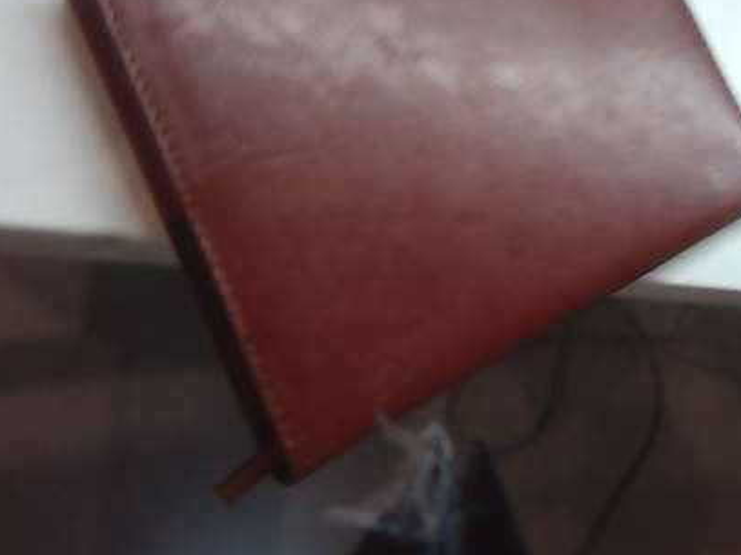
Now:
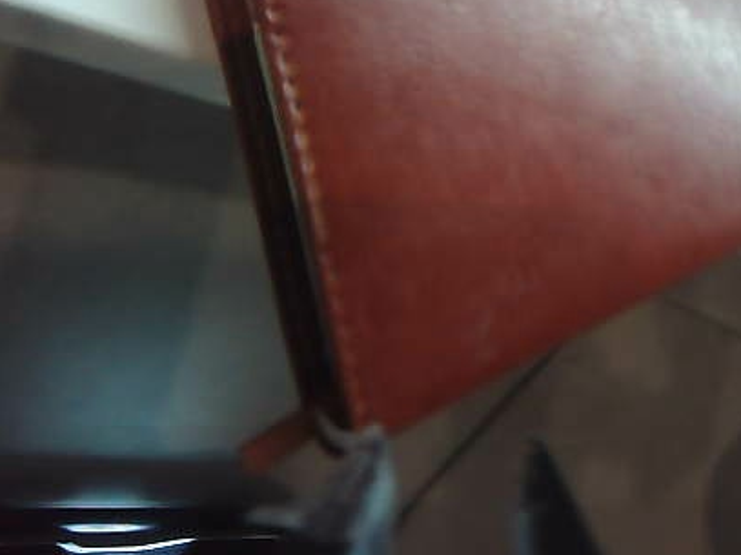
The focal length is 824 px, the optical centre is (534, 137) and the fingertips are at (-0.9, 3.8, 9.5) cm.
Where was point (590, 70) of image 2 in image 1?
[439, 182]
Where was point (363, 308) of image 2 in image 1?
[280, 375]
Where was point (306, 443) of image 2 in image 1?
[264, 476]
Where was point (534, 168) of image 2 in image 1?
[403, 259]
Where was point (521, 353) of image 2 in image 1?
[415, 389]
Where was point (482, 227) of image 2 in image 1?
[366, 307]
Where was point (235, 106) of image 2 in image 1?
[184, 264]
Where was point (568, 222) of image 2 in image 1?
[440, 293]
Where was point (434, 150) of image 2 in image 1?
[319, 261]
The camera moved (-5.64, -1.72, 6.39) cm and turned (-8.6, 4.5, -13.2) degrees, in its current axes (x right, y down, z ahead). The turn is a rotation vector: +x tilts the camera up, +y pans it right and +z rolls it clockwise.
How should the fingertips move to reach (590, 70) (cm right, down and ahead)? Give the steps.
Same point in image 1: (439, 182)
Lens distortion: small
Without the rotation = (439, 182) rotated by (8.6, -4.5, 13.2) degrees = (379, 28)
Parallax in x = 379 − 590 = -211 px
Pixels from centre = 379 − 534 = -155 px
Depth = (focal length × move right − pixels from centre × move ahead) / parallax = (824 × (-5.64) − (-155) × 6.39) / (-211) = (-4647.36 − (-990.45)) / (-211) = -3656.91 / (-211) = 17.3 cm
Right of the camera = (x − centre x) × depth / focal length = (590 − 534) × 17.3 / 824 = 1.2 cm
Down from the camera = (y − centre y) × depth / focal length = (70 − 137) × 17.3 / 824 = -1.4 cm
Offset = (right, down, depth) − fingertips = (1.2, -1.4, 17.3) − (-0.9, 3.8, 9.5) = (2.1, -5.2, 7.8) cm
Would closing now pinch that exact spot? no
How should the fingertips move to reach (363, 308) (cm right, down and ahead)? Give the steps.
Same point in image 1: (280, 375)
Lens distortion: small
Without the rotation = (280, 375) rotated by (8.6, -4.5, 13.2) degrees = (181, 181)
Parallax in x = 181 − 363 = -182 px
Pixels from centre = 181 − 534 = -353 px
Depth = (focal length × move right − pixels from centre × move ahead) / parallax = (824 × (-5.64) − (-353) × 6.39) / (-182) = (-4647.36 − (-2255.67)) / (-182) = -2391.69 / (-182) = 13.1 cm
Right of the camera = (x − centre x) × depth / focal length = (363 − 534) × 13.1 / 824 = -2.7 cm
Down from the camera = (y − centre y) × depth / focal length = (308 − 137) × 13.1 / 824 = 2.7 cm
Offset = (right, down, depth) − fingertips = (-2.7, 2.7, 13.1) − (-0.9, 3.8, 9.5) = (-1.8, -1.1, 3.6) cm
Would closing now pinch that exact spot? no
